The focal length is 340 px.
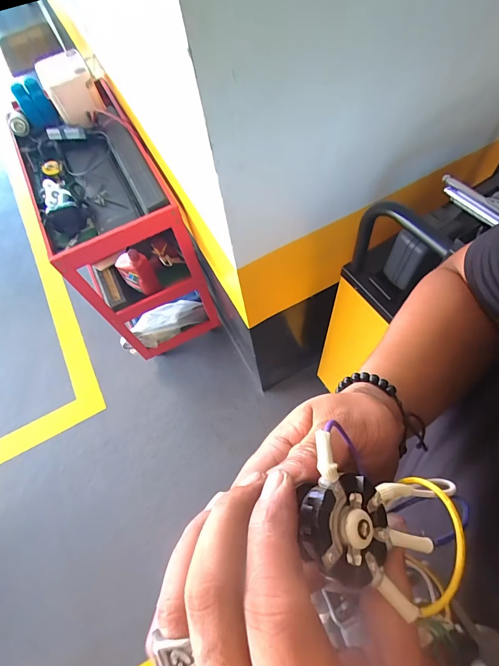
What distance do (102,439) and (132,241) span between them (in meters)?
0.828

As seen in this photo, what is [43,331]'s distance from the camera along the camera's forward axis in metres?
1.645

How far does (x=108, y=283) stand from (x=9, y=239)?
3.886 feet

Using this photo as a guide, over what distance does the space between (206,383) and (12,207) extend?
161.4 centimetres

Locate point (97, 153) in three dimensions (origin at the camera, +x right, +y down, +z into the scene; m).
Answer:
(-0.444, -0.523, 1.023)

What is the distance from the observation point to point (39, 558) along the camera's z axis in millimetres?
1230

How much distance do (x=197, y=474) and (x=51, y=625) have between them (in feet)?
2.174

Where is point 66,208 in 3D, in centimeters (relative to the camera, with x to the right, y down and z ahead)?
(-46.3, -31.4, 88.0)

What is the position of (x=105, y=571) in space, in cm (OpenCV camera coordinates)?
(-52.0, 85.9, 121.9)

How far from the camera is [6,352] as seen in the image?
1.650 metres

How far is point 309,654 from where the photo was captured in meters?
0.097

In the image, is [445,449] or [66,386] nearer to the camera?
[445,449]

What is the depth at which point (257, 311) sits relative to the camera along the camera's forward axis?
0.796 m

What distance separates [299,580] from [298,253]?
63.3cm

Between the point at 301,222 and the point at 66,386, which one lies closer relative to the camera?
the point at 301,222

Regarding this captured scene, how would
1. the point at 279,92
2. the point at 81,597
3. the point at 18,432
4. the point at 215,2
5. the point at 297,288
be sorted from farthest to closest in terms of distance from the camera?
the point at 18,432
the point at 81,597
the point at 297,288
the point at 279,92
the point at 215,2

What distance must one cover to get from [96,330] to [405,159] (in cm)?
137.5

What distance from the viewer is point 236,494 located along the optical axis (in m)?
0.138

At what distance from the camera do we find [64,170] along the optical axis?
1.019 meters

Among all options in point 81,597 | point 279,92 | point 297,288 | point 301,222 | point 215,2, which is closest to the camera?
point 215,2

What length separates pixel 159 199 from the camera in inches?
34.99

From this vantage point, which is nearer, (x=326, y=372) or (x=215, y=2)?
(x=215, y=2)

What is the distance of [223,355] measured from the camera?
4.724ft
